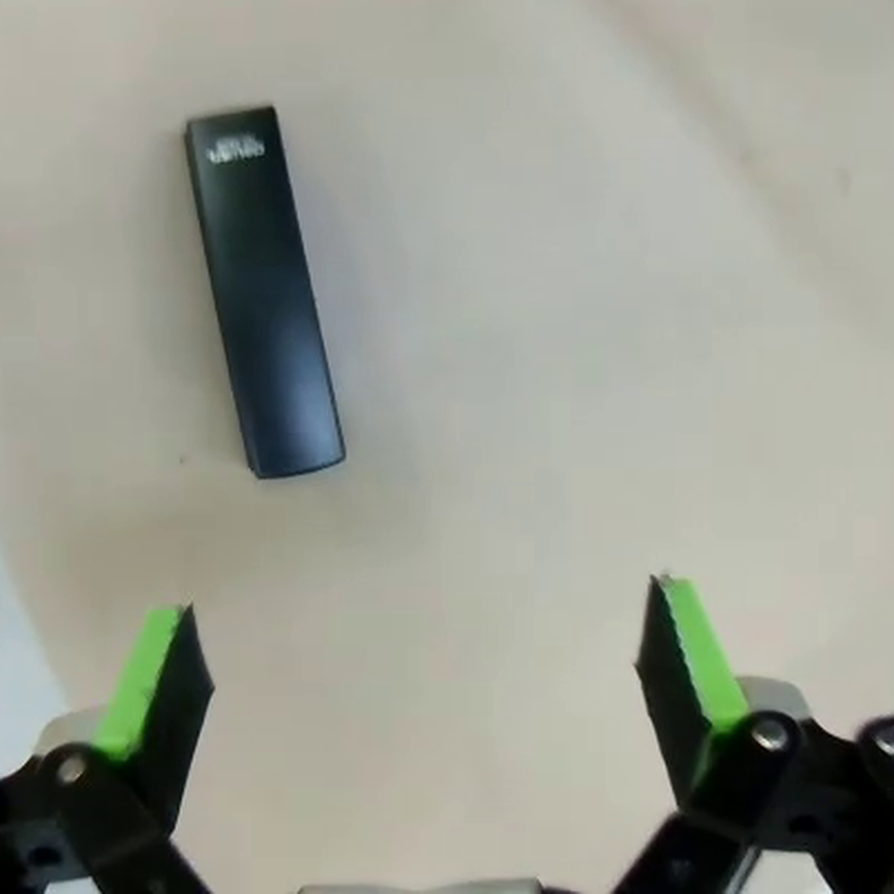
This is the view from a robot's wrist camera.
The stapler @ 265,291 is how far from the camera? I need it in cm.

23.0 centimetres.

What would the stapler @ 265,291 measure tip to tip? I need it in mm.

110 millimetres.

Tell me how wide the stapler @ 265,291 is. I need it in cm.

2.8 centimetres.

